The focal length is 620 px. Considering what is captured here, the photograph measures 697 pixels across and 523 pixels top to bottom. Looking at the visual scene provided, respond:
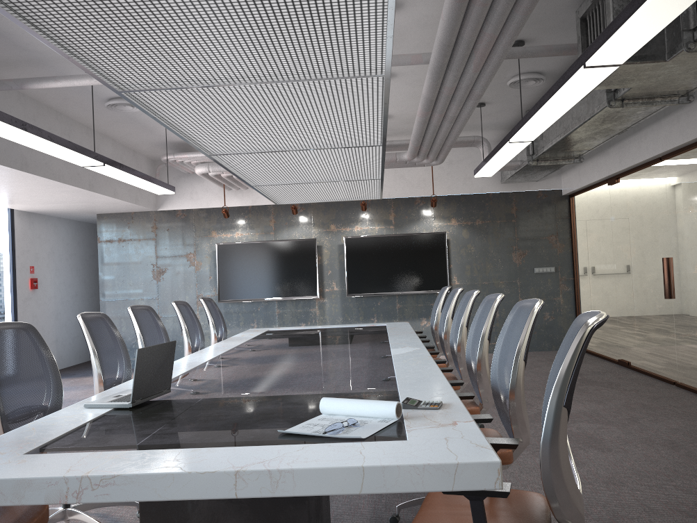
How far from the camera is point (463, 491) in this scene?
1.93 meters

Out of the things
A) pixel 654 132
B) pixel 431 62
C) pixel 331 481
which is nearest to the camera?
pixel 331 481

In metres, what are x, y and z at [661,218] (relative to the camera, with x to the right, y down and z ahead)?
(3.39, -0.47, 6.68)

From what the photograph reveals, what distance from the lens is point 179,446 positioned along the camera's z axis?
2.21 m

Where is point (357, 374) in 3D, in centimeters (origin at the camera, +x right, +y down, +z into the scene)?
(5, 66, 362)

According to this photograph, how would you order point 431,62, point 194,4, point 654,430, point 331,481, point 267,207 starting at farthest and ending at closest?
point 267,207 > point 654,430 > point 431,62 > point 194,4 > point 331,481

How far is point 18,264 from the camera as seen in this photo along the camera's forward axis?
929 centimetres

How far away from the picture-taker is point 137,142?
28.4 feet

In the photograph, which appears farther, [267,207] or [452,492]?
[267,207]

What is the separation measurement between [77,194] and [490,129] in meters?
5.72

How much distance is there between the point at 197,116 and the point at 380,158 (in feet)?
6.41

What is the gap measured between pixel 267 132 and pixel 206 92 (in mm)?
951

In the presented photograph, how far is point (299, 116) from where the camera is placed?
375cm

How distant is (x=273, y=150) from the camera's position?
4.64 metres

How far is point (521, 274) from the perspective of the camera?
972cm

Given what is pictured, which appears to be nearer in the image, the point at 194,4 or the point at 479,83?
the point at 194,4

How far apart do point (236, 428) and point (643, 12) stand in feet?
8.31

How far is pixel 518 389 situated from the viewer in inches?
114

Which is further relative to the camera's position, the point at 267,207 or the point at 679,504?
the point at 267,207

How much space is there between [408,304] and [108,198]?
15.5ft

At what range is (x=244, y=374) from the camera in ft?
12.6

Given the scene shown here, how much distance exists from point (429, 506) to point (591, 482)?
192cm

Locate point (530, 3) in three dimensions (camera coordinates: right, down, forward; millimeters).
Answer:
(1014, -1440, 3428)
